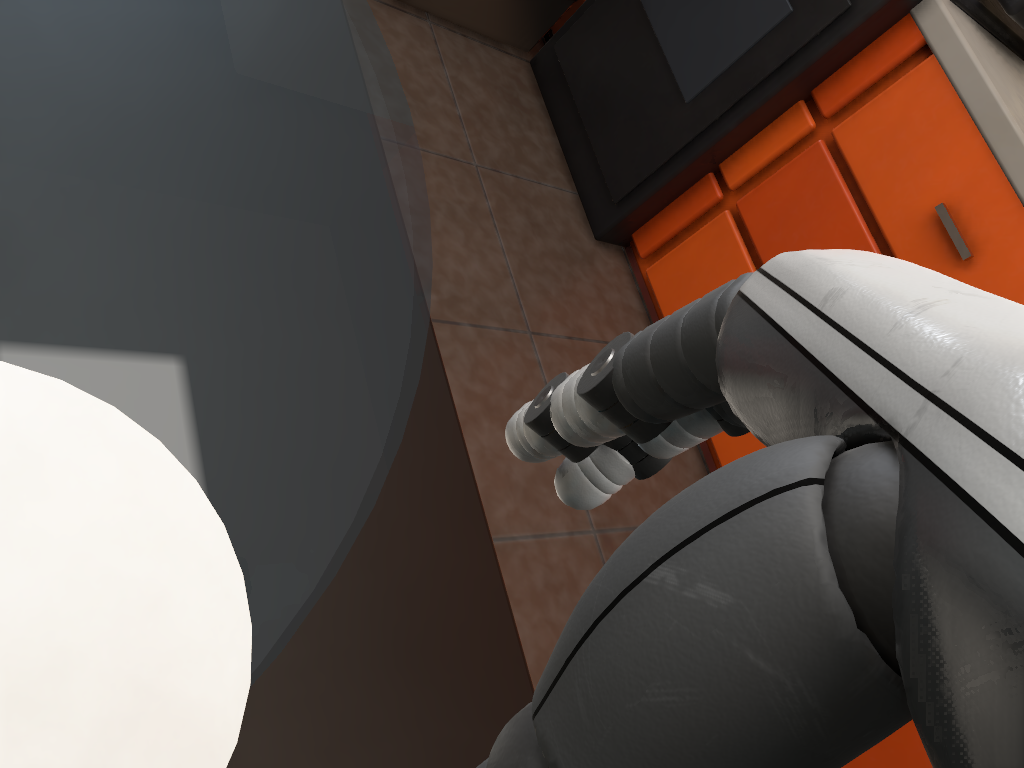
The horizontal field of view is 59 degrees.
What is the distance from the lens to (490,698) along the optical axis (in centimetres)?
59.3

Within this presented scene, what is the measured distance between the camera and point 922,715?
0.235 feet

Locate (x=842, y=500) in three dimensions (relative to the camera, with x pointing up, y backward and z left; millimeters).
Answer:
(-11, -82, -30)

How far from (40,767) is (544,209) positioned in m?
1.96

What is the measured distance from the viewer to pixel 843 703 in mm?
80

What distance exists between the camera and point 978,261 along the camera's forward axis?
1.68 meters

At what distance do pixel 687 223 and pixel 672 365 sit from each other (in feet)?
6.91

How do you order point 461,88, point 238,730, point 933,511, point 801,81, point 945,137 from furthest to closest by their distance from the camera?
point 461,88 > point 801,81 > point 945,137 > point 238,730 > point 933,511

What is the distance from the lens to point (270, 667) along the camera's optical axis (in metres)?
0.51

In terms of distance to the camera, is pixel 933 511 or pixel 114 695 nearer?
pixel 933 511

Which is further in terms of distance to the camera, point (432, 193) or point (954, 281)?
point (432, 193)

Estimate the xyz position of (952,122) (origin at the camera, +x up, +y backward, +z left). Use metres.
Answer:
(0.498, -1.733, -0.839)

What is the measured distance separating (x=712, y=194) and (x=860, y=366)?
2.13 metres

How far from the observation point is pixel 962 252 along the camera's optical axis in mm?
1684

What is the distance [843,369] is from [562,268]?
2065 mm

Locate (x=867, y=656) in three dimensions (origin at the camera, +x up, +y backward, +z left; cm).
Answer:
(-2.4, -7.9, -3.1)

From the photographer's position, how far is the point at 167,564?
43.0 centimetres

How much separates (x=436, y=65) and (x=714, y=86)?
66.8 cm

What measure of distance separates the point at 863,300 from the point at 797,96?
2039 mm

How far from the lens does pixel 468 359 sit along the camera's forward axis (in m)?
1.78

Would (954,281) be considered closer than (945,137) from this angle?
Yes

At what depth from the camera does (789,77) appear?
1902 mm

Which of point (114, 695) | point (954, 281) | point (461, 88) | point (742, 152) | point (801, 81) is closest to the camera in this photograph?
point (954, 281)
